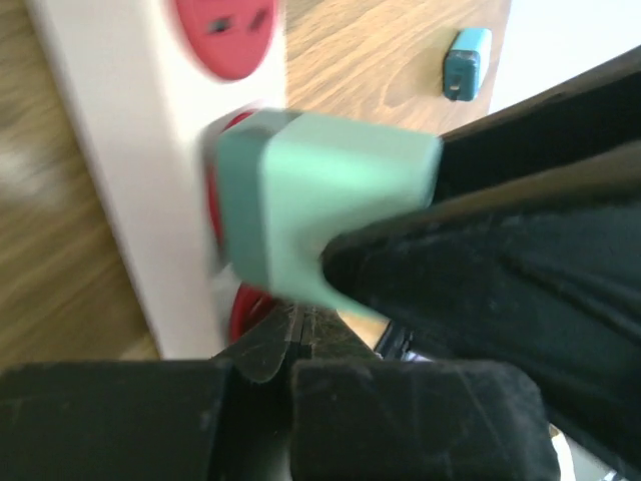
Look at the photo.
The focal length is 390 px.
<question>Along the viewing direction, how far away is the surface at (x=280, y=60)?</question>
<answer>0.102 meters</answer>
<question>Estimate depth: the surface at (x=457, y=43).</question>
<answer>0.325 meters</answer>
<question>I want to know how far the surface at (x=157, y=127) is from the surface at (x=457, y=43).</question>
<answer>0.320 meters</answer>
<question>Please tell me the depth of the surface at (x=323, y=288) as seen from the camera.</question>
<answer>0.088 meters</answer>
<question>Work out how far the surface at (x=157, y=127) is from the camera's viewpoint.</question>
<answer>0.081 meters</answer>
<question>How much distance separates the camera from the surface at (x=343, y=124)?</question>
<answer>0.085 meters</answer>
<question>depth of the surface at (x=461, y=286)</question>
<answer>0.068 meters</answer>
